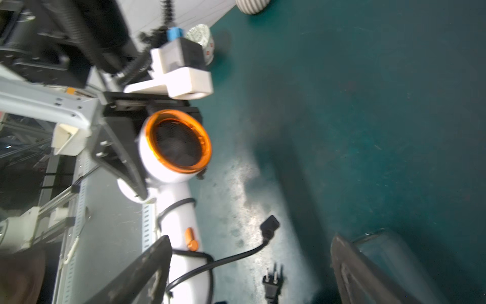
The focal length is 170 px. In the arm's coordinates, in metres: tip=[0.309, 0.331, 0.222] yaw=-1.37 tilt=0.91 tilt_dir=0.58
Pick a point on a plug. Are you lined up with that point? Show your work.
Plug: pixel (270, 281)
Where the gripper would land if it went straight down: (306, 227)
Error right in the picture ≈ -0.061 m
Error up in the picture ≈ -0.074 m
Picture right, in the arm's axes = (cos(yaw), sin(yaw)) = (cos(-1.37), sin(-1.37)) = (0.199, -0.980)
Picture up, in the arm's axes = (-sin(yaw), cos(yaw)) = (0.980, 0.199)
Move = error right × picture right + error up × picture up = -0.061 × (0.199, -0.980) + (-0.074) × (0.980, 0.199) = (-0.085, 0.045) m
Goal = tip + move = (0.309, 0.331) + (-0.085, 0.045) = (0.224, 0.376) m
Distance to move = √((-0.085)² + 0.045²) = 0.096 m
Lined up (within 0.02 m)? 0.096 ≥ 0.02, so no
